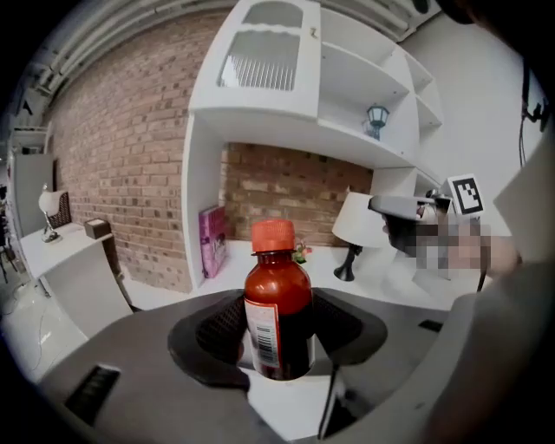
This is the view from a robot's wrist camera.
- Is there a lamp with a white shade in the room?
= Yes, there is.
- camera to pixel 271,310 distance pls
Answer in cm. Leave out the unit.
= 6.9
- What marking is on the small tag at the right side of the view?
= A black-and-white square code
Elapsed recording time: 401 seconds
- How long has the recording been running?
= 401 seconds
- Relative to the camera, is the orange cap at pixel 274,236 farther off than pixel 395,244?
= No
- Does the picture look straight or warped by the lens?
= Warped, like a fisheye view
